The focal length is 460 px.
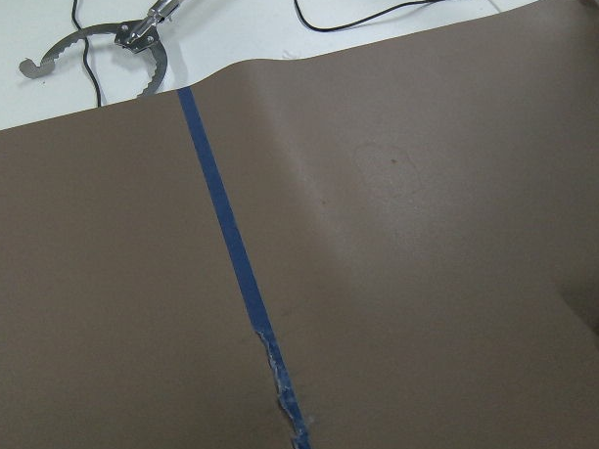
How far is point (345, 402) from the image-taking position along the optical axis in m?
0.236

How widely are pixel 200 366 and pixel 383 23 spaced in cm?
47.2

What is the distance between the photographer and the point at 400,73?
357 mm

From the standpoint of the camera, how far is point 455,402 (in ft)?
0.776

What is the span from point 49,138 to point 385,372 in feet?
0.894

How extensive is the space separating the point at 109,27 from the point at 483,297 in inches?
19.69

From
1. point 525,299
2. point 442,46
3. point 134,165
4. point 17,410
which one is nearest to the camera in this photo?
point 17,410

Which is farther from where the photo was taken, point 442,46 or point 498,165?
point 442,46

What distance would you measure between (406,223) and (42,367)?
0.735 ft

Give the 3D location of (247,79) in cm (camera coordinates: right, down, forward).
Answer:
(-4.0, -11.0, 34.5)

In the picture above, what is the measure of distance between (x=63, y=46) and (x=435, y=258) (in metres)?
0.478

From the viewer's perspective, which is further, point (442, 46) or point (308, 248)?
point (442, 46)

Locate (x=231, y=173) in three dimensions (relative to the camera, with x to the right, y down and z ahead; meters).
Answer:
(-0.046, -0.034, 0.307)

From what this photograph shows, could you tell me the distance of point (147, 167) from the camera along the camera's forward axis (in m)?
0.309

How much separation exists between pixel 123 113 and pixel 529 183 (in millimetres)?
290

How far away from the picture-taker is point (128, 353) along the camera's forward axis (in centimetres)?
24.8

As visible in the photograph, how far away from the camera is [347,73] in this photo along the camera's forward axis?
35.6 centimetres

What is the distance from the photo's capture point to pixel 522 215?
0.964ft

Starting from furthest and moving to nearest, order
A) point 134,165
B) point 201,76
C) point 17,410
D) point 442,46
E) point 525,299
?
point 201,76 → point 442,46 → point 134,165 → point 525,299 → point 17,410

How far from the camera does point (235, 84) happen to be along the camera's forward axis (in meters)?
0.344

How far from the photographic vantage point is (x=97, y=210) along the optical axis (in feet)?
0.958

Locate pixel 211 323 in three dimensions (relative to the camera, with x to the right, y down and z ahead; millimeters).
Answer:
(-49, 56, 257)

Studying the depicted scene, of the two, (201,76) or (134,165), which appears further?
(201,76)
